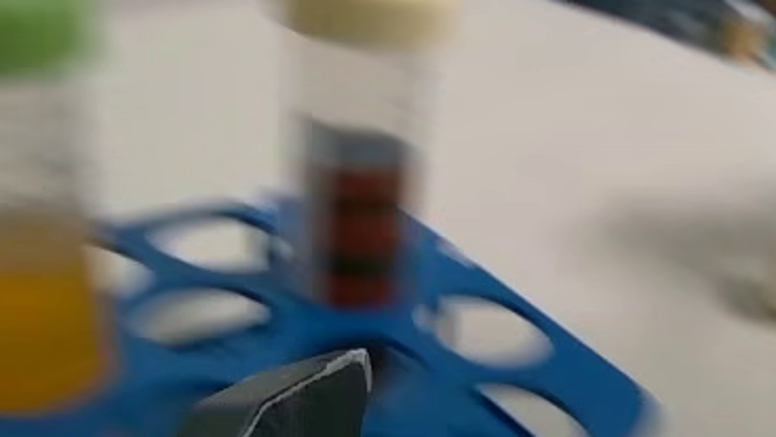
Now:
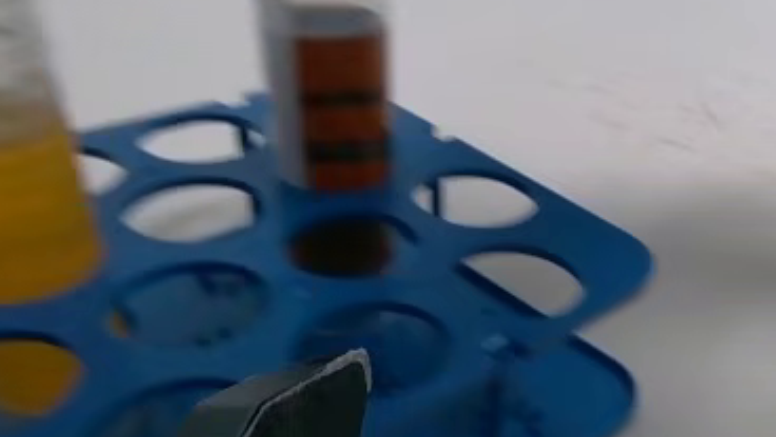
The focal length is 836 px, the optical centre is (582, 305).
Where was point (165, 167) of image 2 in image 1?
[185, 270]
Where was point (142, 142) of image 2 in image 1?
[165, 240]
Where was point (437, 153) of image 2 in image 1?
[453, 276]
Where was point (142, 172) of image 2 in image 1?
[162, 271]
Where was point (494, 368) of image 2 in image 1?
out of view
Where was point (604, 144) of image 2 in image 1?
[615, 259]
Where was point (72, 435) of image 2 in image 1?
out of view
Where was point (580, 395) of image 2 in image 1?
out of view
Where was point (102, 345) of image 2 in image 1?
out of view
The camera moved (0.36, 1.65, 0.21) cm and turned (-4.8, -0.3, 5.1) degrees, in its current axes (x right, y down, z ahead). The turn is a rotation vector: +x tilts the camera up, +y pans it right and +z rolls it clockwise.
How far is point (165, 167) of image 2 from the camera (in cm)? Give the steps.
Same point in image 1: (185, 270)
Lens distortion: small
Without the rotation = (185, 270) rotated by (4.8, 0.3, -5.1) degrees = (184, 235)
Disparity in y = 235 − 167 = 68 px
Pixels from centre = 235 − 305 = -70 px
Depth = (focal length × move down − pixels from centre × move ahead) / disparity = (836 × 1.65 − (-70) × 0.21) / 68 = (1379.4 − (-14.7)) / 68 = 1394.1 / 68 = 20.5 cm
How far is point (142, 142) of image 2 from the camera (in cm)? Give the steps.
Same point in image 1: (165, 240)
Lens distortion: small
Without the rotation = (165, 240) rotated by (4.8, 0.3, -5.1) degrees = (160, 207)
Disparity in y = 207 − 142 = 65 px
Pixels from centre = 207 − 305 = -98 px
Depth = (focal length × move down − pixels from centre × move ahead) / disparity = (836 × 1.65 − (-98) × 0.21) / 65 = (1379.4 − (-20.58)) / 65 = 1399.98 / 65 = 21.5 cm
